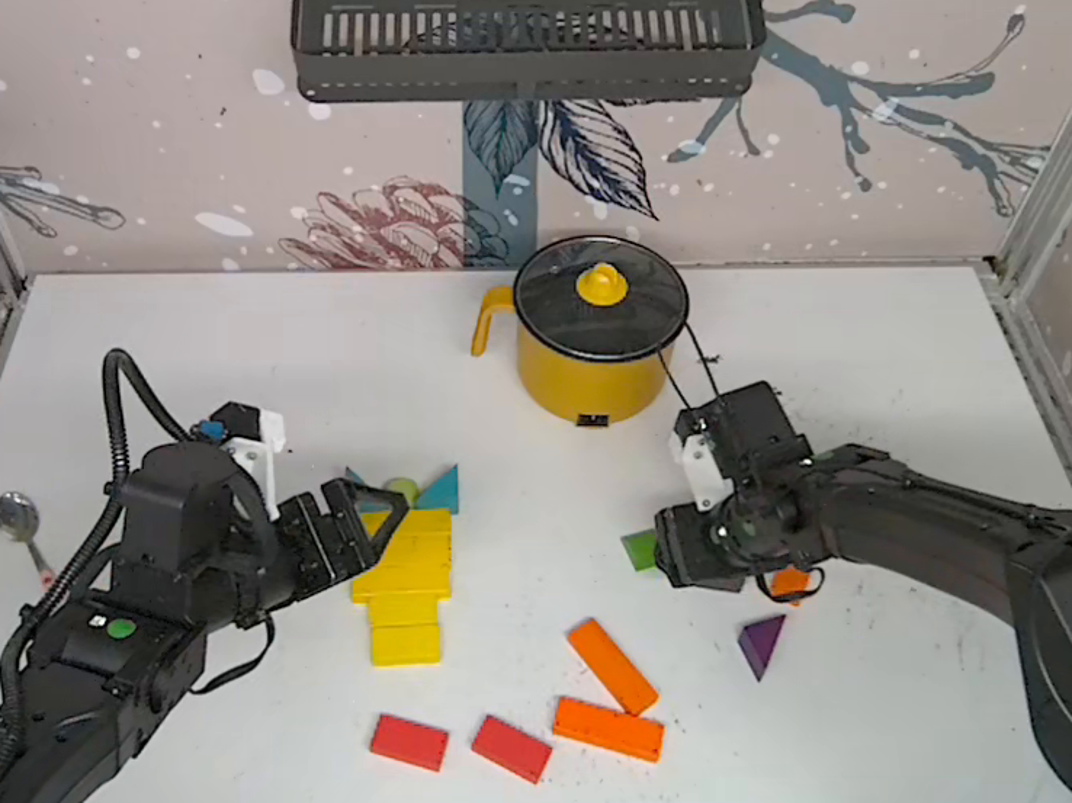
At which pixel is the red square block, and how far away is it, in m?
(397, 738), 0.880 m
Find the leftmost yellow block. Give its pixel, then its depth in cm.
(392, 646), 93.6 cm
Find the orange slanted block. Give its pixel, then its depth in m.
(623, 732), 0.881 m
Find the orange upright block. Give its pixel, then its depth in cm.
(632, 691), 90.3 cm
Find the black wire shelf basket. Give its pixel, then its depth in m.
(452, 41), 1.069 m
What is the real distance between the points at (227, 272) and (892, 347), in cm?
76.4
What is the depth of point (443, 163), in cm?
116.3
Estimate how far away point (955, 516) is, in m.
0.599
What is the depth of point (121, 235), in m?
1.231
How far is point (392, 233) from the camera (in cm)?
123.3
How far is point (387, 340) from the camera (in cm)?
112.7
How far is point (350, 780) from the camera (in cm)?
86.3
